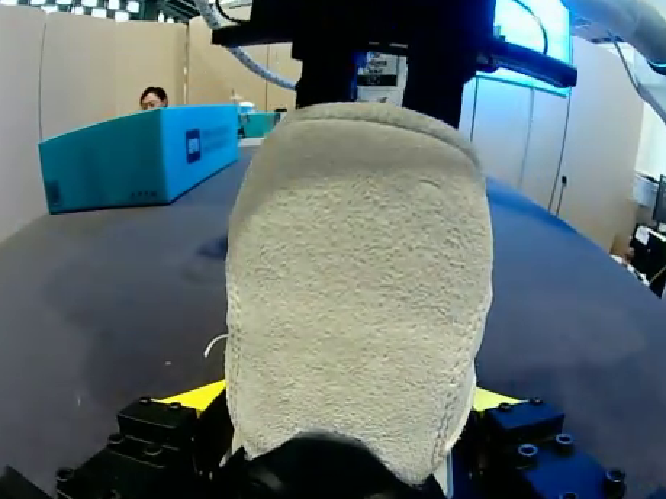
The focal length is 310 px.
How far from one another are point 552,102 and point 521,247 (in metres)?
2.228

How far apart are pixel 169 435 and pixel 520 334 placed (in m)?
0.206

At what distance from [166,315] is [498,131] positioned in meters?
2.266

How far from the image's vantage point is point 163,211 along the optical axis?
37.3 centimetres

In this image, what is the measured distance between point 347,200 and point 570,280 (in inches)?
11.86

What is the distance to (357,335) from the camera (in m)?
0.066

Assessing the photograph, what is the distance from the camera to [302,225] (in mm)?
68

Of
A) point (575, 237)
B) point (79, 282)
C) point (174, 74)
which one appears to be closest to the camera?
point (79, 282)

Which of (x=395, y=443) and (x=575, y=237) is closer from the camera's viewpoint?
(x=395, y=443)

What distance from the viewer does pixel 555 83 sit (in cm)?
7.7

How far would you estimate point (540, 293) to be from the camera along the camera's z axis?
22.2cm

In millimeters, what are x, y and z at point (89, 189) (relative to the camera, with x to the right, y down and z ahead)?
(-399, -106, 379)

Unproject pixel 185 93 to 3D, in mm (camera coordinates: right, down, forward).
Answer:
(-1359, -1449, 2324)

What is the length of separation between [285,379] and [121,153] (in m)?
0.451

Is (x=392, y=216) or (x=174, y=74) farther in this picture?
(x=174, y=74)

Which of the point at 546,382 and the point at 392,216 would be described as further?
the point at 546,382

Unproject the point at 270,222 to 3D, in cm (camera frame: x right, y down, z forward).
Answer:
(-1.4, -0.6, 7.0)

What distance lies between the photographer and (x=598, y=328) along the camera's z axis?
17.4 centimetres

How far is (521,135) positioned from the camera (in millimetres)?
1786

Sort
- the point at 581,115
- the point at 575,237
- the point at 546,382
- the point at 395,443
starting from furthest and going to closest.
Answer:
the point at 581,115, the point at 575,237, the point at 546,382, the point at 395,443

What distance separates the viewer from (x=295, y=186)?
69 millimetres

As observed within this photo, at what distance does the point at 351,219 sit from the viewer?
67 mm

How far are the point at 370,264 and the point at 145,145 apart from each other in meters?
0.425
